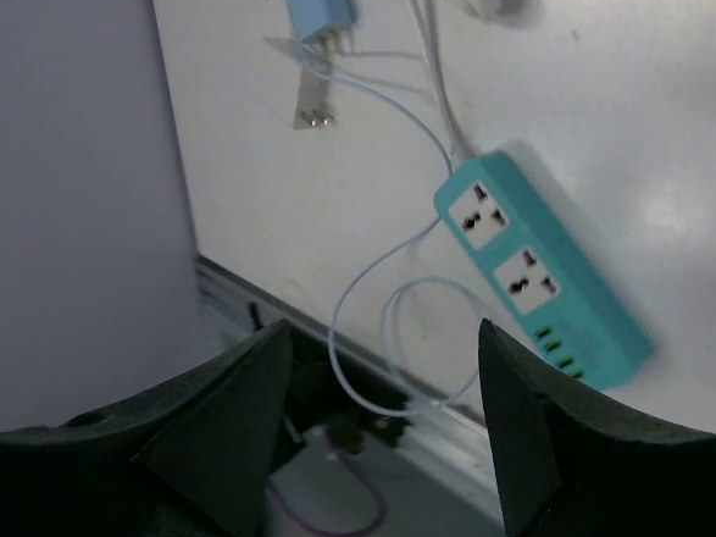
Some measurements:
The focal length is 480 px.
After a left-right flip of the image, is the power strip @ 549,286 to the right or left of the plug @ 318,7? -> left
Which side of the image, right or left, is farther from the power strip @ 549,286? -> left
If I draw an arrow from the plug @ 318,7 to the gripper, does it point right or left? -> right
